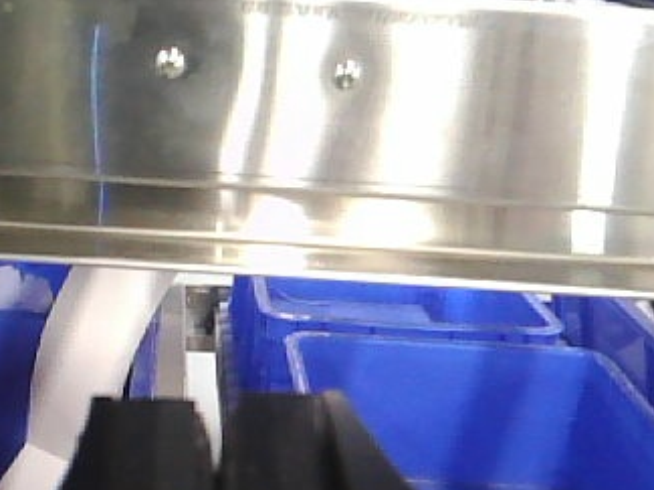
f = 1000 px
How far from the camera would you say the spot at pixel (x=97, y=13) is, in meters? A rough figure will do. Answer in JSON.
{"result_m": 0.30}

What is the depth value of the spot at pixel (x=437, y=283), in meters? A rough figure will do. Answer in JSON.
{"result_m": 0.35}

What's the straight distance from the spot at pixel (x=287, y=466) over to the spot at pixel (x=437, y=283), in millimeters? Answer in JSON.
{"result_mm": 253}

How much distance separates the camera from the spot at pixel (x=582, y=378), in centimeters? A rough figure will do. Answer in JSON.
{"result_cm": 95}

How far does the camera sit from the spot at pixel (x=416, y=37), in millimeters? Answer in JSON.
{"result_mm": 313}

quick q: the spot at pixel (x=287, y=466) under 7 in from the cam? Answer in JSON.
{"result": true}

